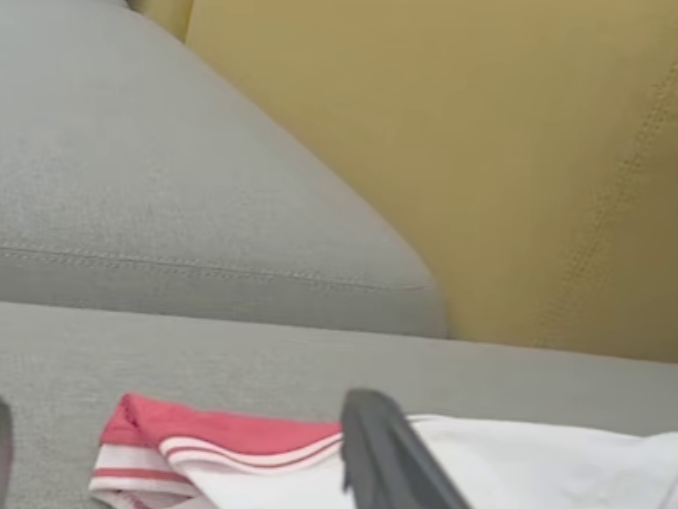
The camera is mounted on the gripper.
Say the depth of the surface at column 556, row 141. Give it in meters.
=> The camera is 0.755 meters from the surface at column 556, row 141.
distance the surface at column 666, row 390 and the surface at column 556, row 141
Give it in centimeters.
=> roughly 24.4 centimeters
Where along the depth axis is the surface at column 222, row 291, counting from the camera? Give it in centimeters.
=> I'd estimate 64.5 centimeters.
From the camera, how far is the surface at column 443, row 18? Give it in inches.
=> Estimated at 36.3 inches.
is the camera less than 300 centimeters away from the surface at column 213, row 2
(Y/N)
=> Y
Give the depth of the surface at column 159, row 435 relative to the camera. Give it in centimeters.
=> Roughly 29.5 centimeters.
